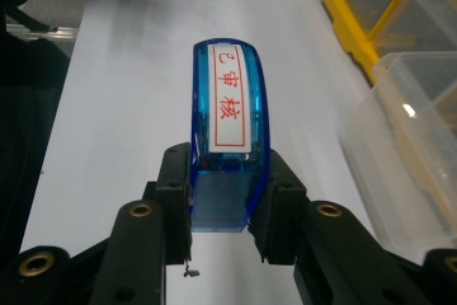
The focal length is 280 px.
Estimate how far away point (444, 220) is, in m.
0.156
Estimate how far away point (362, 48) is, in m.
0.321
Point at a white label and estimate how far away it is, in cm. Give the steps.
Position in the image: (230, 136)
Endpoints: (210, 98), (248, 98)
Apparent size = 248 - 210 = 38 px
Physical size ~ 1.1 cm
Distance from the camera = focal length * physical size / apparent size = 280 * 1.1 / 38 = 8.1 cm
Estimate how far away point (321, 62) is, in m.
0.337
